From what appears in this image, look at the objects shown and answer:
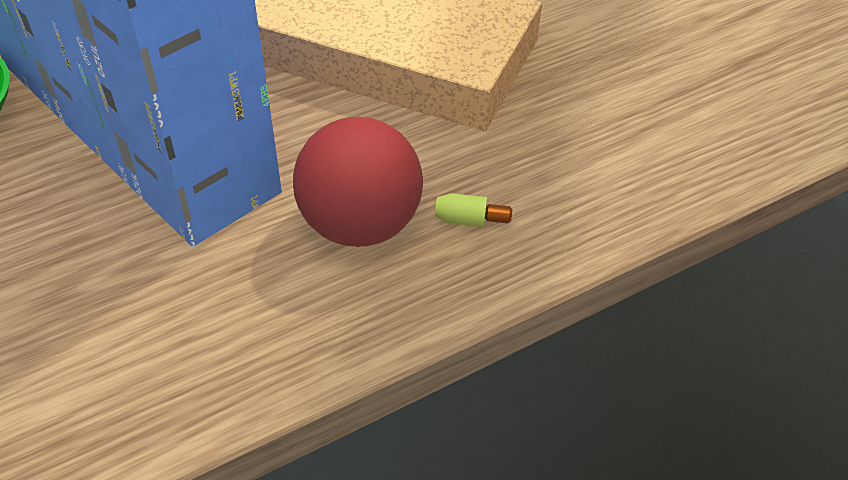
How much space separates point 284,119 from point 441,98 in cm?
9.4

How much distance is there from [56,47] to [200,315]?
0.512 feet

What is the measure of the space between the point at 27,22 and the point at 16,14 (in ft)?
0.043

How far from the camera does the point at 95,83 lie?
1.438 ft

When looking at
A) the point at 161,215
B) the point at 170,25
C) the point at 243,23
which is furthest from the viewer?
the point at 161,215

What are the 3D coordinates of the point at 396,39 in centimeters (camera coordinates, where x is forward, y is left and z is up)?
(53.3, 1.6, 11.9)

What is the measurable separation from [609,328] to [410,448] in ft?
1.387

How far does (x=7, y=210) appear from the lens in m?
0.479

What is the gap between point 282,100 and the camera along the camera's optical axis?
0.542 metres

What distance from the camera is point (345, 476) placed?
1.394 meters

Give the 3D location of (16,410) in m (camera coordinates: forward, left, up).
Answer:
(0.400, 0.181, -0.076)

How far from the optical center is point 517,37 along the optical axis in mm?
537

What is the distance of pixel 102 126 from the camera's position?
469 millimetres

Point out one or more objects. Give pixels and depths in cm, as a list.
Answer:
- plug (470,210): 46.7 cm

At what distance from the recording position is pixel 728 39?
0.592 meters

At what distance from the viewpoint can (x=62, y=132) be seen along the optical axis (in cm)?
52.0

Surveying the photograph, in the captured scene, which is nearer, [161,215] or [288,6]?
[161,215]

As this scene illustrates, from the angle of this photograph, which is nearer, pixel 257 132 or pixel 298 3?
pixel 257 132
